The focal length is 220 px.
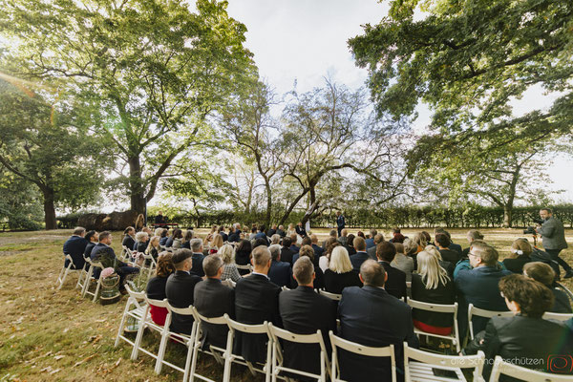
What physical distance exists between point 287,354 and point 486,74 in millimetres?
8588

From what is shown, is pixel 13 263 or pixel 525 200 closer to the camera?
pixel 13 263

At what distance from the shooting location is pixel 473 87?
920 centimetres

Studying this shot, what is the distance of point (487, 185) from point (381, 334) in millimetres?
27416

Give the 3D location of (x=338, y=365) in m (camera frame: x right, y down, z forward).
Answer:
(0.52, 1.74, 2.22)

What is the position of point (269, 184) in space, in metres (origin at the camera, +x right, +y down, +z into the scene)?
(-1.00, -0.37, 13.38)

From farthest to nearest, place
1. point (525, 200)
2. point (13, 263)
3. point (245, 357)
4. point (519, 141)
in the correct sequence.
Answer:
point (525, 200), point (519, 141), point (13, 263), point (245, 357)

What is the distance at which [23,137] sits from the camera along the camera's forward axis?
16750mm

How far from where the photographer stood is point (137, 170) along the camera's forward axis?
16641mm

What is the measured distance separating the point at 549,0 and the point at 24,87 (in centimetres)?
2438

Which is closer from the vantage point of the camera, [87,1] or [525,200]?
[87,1]

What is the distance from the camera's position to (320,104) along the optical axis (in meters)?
11.9

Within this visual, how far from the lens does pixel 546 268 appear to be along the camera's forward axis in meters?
2.29

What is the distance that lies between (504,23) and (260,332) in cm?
806

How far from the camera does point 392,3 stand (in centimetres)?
683

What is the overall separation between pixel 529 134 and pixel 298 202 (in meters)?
10.1

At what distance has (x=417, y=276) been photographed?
9.66ft

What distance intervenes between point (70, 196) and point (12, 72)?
25.9ft

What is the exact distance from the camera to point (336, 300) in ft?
9.87

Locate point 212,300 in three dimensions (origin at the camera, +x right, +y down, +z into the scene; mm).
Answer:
(-834, 1233, 2508)

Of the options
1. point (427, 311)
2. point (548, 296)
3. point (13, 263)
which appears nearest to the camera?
point (548, 296)

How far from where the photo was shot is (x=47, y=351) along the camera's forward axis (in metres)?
3.15
